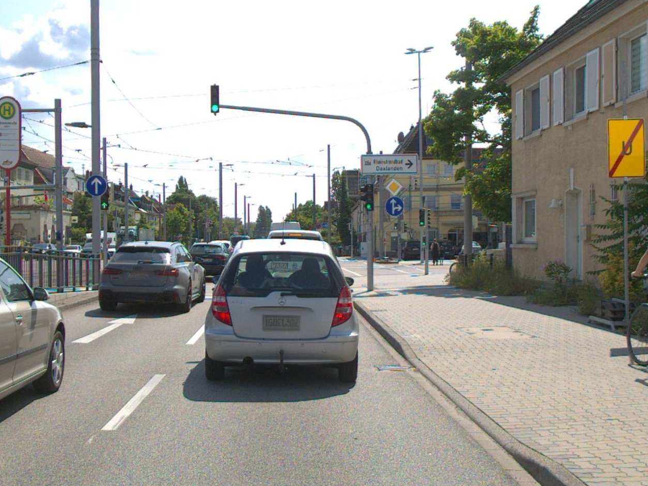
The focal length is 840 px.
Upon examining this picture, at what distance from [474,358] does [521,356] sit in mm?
676

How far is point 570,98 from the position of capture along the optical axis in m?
21.1

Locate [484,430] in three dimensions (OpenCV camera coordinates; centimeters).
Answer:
(137, 153, 723)

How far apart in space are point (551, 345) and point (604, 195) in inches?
319

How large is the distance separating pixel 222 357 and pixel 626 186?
33.0 feet

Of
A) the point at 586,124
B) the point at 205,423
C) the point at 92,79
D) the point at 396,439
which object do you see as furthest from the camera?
the point at 92,79

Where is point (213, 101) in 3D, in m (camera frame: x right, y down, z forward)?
(-3.44, -4.19, 25.85)

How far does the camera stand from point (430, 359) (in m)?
11.2

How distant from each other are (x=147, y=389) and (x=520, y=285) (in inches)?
587

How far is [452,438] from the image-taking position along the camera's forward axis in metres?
6.83

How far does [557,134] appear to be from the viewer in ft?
71.5

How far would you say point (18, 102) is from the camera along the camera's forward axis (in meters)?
16.4

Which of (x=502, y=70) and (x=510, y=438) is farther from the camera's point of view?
(x=502, y=70)

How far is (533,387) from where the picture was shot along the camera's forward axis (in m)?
8.80

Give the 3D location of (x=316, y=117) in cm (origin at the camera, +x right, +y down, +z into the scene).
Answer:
(-26, -378, 2644)

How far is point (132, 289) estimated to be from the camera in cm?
1690

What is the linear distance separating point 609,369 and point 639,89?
9.58 metres

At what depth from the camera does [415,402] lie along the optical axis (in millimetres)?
8367

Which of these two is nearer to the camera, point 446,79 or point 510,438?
point 510,438

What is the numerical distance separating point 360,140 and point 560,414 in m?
19.3

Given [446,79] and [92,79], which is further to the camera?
[446,79]

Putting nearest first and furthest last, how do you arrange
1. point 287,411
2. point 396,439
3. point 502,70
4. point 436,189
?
1. point 396,439
2. point 287,411
3. point 502,70
4. point 436,189

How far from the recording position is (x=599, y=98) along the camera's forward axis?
1912 centimetres
